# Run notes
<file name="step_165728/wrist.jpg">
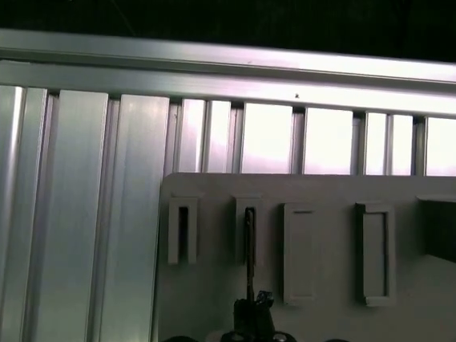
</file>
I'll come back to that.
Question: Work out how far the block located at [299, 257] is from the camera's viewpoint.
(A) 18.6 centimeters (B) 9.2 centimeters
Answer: A

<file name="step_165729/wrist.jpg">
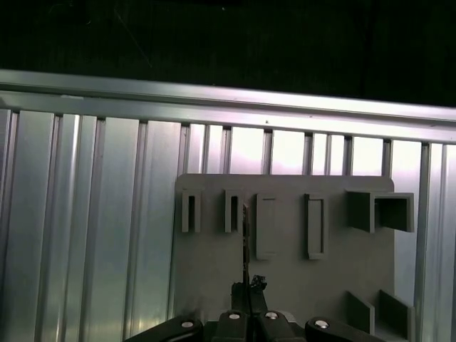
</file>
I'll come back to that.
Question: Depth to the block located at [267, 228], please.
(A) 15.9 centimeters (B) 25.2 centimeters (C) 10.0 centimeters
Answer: B

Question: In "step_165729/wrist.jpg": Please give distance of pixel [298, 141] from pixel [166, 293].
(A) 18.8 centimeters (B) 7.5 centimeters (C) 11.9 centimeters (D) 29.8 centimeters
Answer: A

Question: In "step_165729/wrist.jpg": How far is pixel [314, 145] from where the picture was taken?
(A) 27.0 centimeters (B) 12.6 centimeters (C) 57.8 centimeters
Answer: A

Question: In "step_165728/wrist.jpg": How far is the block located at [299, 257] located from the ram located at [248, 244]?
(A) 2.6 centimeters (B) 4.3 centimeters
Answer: B

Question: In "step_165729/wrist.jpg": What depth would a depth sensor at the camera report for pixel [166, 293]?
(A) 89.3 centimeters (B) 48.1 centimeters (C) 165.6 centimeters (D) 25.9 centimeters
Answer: D

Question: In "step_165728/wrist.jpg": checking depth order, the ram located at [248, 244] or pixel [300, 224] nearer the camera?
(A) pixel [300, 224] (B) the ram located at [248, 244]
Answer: B

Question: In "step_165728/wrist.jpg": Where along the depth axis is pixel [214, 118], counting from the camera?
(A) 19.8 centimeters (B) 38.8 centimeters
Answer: A

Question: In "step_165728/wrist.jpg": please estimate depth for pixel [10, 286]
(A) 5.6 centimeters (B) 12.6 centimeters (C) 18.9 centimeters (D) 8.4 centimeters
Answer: C

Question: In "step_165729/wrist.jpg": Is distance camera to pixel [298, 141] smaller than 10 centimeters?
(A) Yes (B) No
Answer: B

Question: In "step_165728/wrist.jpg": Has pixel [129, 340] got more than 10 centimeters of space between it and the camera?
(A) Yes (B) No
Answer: A

